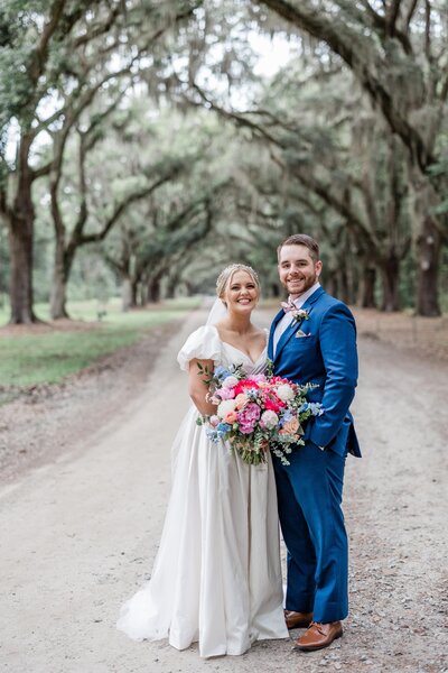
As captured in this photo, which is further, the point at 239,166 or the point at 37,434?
the point at 239,166

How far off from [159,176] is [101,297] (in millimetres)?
15750

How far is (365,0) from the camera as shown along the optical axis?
16.3m

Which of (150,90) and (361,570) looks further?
(150,90)

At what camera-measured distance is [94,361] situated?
14.3m

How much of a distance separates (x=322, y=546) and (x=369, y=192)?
80.8 feet

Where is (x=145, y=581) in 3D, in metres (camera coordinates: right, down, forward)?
(-0.46, 1.42, 3.94)

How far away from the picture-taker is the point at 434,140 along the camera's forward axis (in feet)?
53.6

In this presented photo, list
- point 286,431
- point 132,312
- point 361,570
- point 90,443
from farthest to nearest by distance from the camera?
point 132,312 → point 90,443 → point 361,570 → point 286,431

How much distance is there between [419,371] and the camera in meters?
12.5

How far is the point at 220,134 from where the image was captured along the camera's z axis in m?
28.0

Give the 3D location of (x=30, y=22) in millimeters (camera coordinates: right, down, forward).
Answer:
(-3239, -5249, 11414)

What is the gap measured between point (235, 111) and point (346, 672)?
21.4 metres

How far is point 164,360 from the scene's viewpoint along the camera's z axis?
1483 cm

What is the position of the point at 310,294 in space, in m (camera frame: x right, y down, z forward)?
(0.41, -0.20, 3.21)

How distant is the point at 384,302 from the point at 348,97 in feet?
30.1

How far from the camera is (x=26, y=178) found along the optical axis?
20125 millimetres

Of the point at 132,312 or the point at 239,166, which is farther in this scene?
the point at 132,312

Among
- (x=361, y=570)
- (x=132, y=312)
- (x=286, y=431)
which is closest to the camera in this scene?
(x=286, y=431)

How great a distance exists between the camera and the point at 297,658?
309 cm

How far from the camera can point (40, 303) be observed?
52.3 metres

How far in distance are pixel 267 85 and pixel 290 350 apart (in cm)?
2214

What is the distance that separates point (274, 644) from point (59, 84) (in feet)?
38.9
